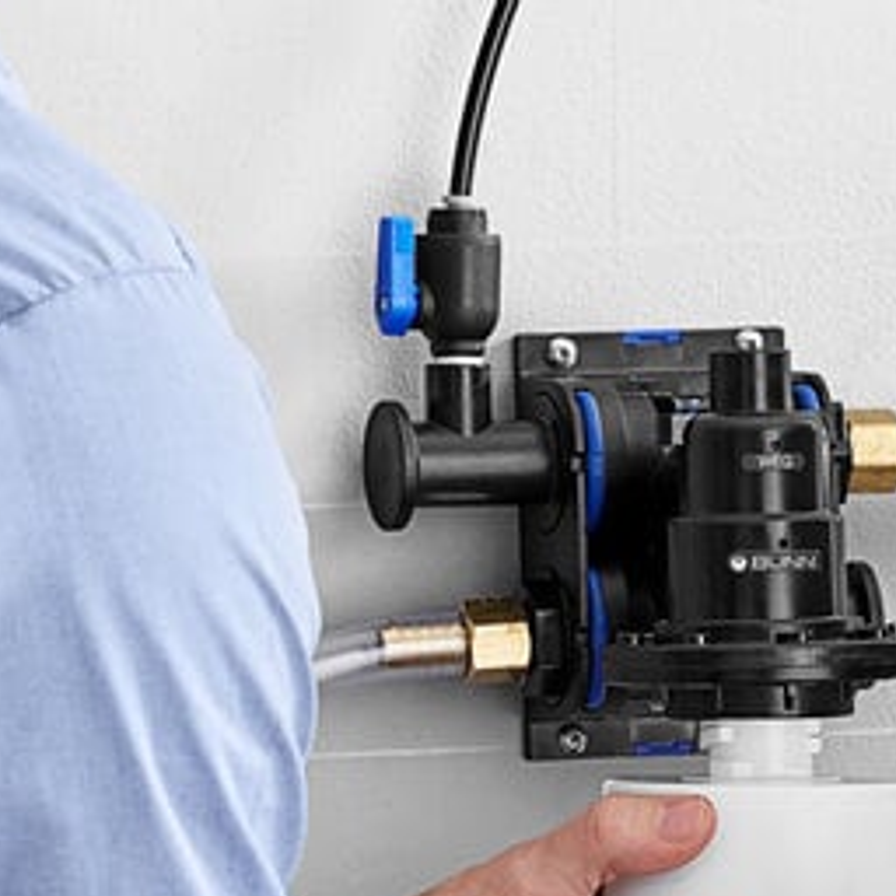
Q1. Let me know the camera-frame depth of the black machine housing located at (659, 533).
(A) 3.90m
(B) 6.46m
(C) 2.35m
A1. (C)

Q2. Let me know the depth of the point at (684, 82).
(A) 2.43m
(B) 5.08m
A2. (A)

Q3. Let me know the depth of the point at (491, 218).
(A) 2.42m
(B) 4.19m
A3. (A)

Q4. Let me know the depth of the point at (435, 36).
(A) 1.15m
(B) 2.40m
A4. (B)

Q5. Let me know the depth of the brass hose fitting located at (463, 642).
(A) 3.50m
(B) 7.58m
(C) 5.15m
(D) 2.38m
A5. (D)

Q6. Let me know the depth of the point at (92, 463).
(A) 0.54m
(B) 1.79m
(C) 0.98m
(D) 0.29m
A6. (B)

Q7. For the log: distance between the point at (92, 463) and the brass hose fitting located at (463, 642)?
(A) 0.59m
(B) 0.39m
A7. (A)

